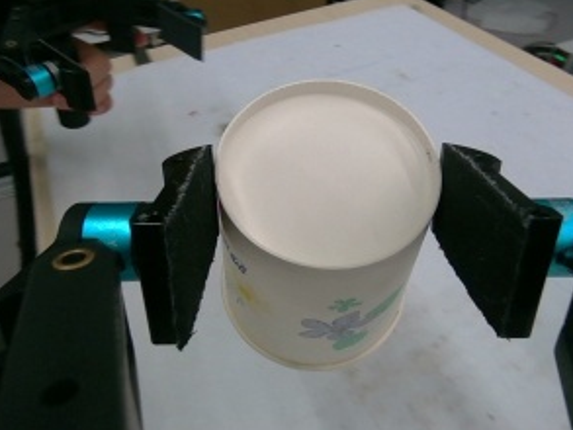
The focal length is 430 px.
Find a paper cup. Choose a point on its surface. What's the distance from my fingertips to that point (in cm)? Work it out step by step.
Where the fingertips would meet: at (326, 225), depth ~ 11.2 cm
Paper cup: at (329, 167), depth ~ 10.2 cm
Forward = object depth - fingertip depth = 10.2 - 11.2 = -1.0 cm
Right of the fingertips ~ 0.0 cm
Down from the fingertips ~ -1.5 cm
Straight-line distance = sqrt(forward**2 + right**2 + down**2) = sqrt((-1.0)**2 + 0.0**2 + (-1.5)**2) = 1.8 cm
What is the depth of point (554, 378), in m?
0.241
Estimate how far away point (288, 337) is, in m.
0.115
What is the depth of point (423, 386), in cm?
24.1
